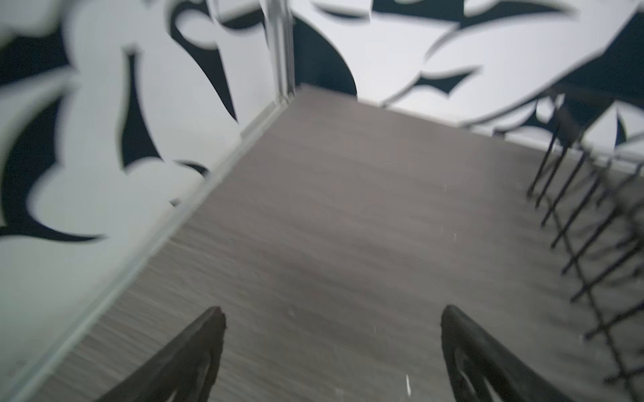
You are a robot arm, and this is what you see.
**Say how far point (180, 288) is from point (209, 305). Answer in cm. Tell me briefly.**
I'd say 3.7 cm.

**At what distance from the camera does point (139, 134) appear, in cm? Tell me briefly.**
Close to 21.8 cm.

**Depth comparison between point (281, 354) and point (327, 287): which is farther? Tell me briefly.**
Point (327, 287) is farther.

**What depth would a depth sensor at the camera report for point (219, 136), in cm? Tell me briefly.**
31.8 cm from the camera.

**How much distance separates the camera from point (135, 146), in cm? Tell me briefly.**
21.7 cm from the camera.

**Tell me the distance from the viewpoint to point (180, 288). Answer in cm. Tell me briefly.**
20.2 cm.

